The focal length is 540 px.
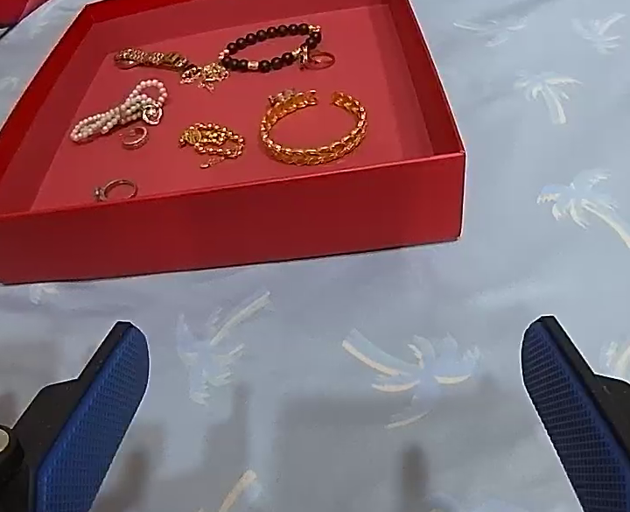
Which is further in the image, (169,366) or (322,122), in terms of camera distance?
(322,122)

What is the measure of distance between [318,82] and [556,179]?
0.16 meters

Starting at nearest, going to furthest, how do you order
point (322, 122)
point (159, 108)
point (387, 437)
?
point (387, 437) → point (322, 122) → point (159, 108)

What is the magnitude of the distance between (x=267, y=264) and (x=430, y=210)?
7.7cm

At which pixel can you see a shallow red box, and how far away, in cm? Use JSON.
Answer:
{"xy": [211, 242], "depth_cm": 23.2}

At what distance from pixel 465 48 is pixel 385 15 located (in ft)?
0.25

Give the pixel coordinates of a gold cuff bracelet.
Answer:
(314, 129)

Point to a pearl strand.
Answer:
(116,115)

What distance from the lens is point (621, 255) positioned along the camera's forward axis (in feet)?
0.71

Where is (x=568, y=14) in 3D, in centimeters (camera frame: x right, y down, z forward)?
(18.3, -17.0, 33.1)

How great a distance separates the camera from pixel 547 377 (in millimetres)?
102

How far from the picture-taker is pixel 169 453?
19.5 centimetres

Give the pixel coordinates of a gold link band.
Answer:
(148, 57)

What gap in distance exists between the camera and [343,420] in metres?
0.20

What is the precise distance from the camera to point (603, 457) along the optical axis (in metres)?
0.08

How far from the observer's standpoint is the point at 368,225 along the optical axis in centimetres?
22.6

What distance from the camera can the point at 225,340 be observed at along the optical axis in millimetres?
224

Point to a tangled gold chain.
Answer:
[211, 143]

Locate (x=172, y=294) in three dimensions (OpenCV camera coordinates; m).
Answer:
(-0.065, 0.018, 0.243)

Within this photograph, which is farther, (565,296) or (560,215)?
(560,215)

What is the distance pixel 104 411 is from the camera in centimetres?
9.6

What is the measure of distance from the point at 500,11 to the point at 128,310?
1.045 ft

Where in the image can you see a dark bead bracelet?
(269, 48)
